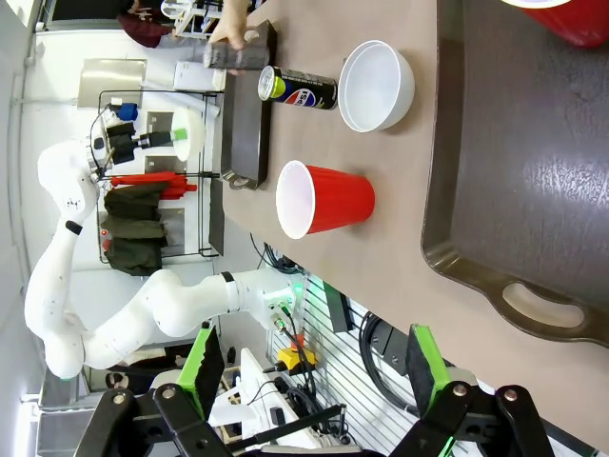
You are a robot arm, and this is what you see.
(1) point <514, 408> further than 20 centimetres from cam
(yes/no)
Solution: No
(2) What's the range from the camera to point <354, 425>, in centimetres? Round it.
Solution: Depth: 76 centimetres.
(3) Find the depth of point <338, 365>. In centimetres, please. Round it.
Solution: 81 centimetres or so.
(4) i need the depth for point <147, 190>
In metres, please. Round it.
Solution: I'd estimate 4.27 metres.
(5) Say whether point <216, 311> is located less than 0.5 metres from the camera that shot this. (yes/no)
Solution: No
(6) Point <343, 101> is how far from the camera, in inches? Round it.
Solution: I'd estimate 17 inches.
